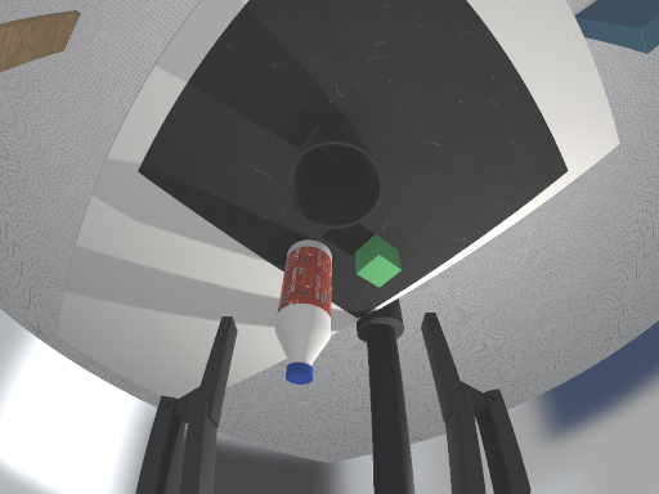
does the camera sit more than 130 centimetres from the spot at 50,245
Yes.

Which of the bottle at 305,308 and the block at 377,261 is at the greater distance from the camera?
The block.

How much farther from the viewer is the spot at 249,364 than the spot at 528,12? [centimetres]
That's about 46.0 centimetres.

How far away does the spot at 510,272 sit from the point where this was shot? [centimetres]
Roughly 179.9 centimetres from the viewpoint.

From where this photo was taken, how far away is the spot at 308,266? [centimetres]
I'd say 41.3 centimetres.

